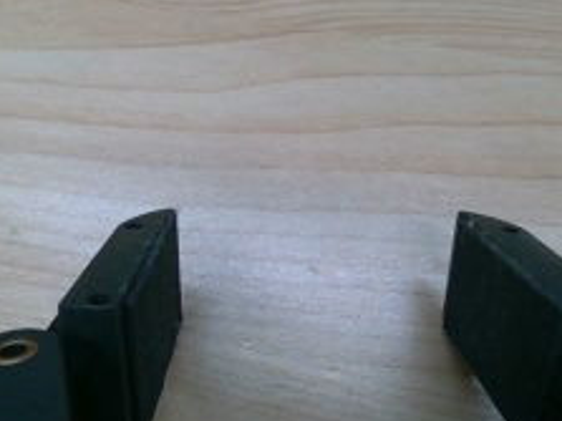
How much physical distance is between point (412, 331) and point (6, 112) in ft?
0.350

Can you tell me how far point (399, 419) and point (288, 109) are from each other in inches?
2.94

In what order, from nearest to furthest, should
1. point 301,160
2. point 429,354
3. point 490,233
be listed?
point 490,233 < point 429,354 < point 301,160

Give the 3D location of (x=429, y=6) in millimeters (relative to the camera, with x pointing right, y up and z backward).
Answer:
(41, 56, -154)

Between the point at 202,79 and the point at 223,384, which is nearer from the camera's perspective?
the point at 223,384

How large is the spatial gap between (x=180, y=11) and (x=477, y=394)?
12.0 centimetres

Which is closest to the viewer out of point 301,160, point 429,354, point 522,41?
point 429,354

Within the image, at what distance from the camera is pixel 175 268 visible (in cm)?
9.2

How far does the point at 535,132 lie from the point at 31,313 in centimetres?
12.1

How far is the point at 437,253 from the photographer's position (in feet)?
0.383

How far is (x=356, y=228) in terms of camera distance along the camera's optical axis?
0.391 feet

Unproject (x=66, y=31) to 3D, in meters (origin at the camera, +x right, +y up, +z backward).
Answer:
(-0.057, 0.047, -0.146)

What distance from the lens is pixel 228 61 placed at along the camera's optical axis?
5.57 inches

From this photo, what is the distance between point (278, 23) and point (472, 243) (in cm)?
8.8

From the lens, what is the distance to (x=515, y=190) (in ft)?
0.410

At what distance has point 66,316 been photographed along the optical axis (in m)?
0.065

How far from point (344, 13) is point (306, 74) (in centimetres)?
2.5

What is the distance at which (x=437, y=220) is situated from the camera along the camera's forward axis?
120mm

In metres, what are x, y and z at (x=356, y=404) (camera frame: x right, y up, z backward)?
(0.014, -0.036, -0.101)

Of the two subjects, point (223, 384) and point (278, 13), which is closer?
point (223, 384)

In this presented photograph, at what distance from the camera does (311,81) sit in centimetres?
13.9

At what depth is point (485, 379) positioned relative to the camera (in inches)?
3.24

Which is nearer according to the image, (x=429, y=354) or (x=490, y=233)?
(x=490, y=233)
